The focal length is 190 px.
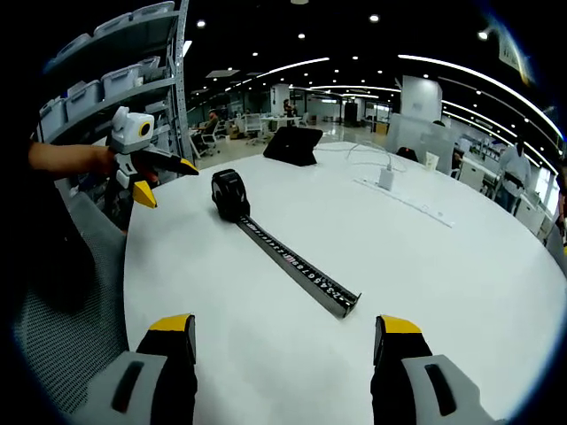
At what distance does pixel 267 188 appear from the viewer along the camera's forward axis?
0.452 metres

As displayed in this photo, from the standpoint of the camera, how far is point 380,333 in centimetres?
8.5

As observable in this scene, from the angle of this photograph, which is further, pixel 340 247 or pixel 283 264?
pixel 340 247

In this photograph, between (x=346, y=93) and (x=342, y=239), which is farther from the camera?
(x=346, y=93)

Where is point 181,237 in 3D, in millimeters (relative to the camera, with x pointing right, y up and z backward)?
(-189, -23, -302)

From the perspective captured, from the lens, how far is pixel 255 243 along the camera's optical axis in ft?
0.929

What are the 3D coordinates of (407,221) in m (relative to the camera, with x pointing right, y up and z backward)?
(0.245, 0.006, -0.320)

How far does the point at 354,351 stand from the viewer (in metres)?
0.145

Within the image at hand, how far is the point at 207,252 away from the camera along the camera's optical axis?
0.269 m

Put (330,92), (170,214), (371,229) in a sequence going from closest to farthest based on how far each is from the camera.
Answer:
1. (371,229)
2. (170,214)
3. (330,92)

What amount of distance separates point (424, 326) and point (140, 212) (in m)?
0.633

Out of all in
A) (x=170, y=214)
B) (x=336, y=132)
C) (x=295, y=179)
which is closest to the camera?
(x=170, y=214)

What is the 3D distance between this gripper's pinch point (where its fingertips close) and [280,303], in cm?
7.8

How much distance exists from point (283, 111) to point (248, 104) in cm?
118.3

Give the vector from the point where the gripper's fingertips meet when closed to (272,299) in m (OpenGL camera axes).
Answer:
(-0.019, -0.024, -0.077)

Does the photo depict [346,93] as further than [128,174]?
Yes

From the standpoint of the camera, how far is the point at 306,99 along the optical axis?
506.8 centimetres

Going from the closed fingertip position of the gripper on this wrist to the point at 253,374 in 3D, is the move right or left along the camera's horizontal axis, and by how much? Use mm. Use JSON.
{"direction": "left", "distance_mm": 33}

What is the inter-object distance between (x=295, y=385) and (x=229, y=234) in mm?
247

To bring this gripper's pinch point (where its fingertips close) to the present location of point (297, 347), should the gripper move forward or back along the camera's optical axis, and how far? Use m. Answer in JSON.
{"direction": "forward", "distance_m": 0.029}

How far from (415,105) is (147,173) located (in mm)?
5300

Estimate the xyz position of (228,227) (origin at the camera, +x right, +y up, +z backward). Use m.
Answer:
(-0.103, -0.004, -0.325)

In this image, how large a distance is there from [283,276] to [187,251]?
163 mm

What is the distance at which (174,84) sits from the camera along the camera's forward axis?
2.276ft

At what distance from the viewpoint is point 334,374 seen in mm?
128

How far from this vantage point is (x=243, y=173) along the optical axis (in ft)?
1.815

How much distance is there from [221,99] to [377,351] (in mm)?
6738
